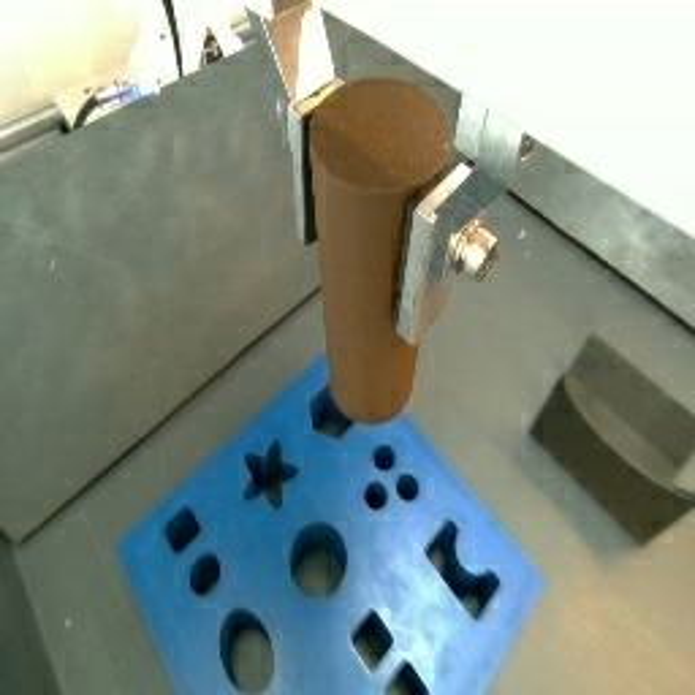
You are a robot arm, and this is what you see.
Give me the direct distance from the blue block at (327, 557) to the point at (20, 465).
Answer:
about 10.5 inches
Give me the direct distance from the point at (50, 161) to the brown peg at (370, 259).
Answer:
about 14.5 inches
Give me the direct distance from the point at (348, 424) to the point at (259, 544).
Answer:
about 5.2 inches
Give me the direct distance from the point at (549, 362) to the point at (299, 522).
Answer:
about 12.4 inches
